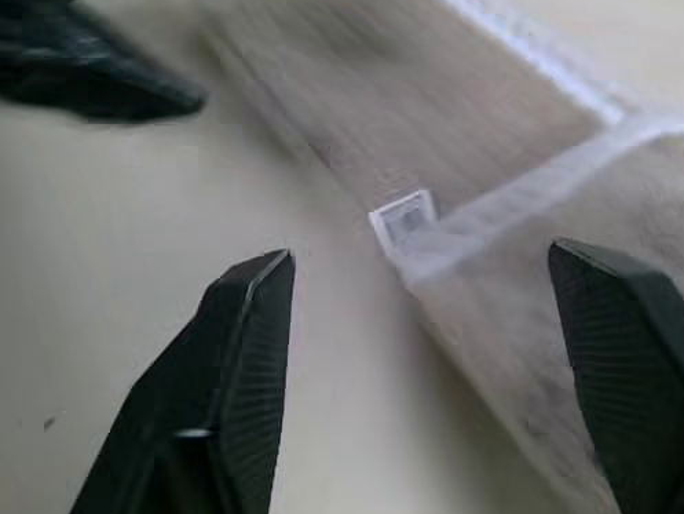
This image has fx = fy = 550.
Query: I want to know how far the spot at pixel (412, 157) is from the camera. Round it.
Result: 19 cm
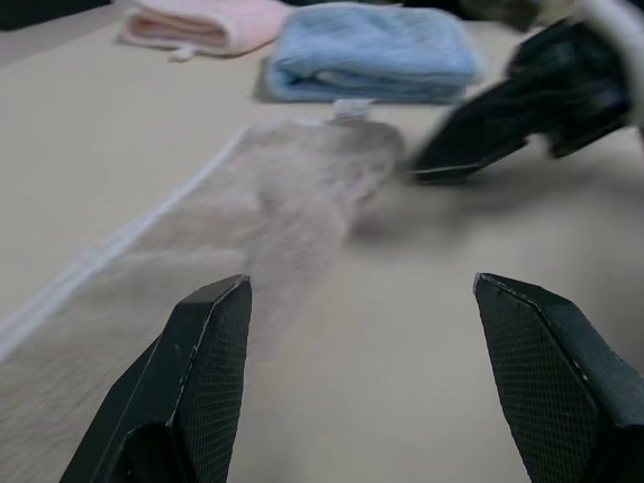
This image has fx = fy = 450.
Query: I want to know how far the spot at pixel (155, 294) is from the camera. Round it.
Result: 20 cm
